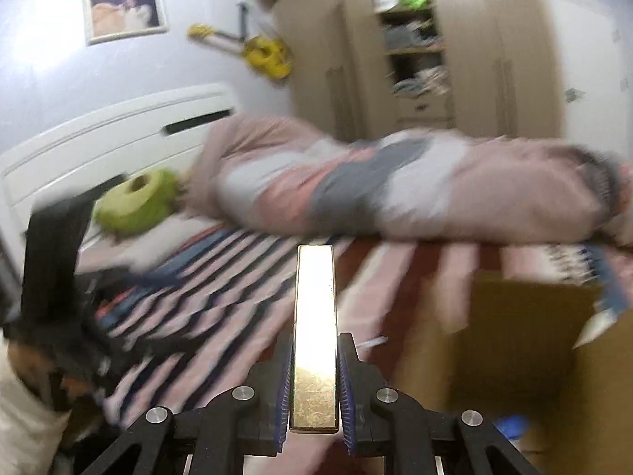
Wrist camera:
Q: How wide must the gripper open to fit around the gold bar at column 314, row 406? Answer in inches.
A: around 0.7 in
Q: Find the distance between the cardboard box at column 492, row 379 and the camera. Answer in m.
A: around 0.232 m
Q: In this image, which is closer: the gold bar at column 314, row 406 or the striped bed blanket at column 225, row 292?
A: the gold bar
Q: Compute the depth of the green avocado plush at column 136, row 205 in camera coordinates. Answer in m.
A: around 0.763 m
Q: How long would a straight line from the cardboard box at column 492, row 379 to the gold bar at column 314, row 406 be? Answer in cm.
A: around 23.8 cm
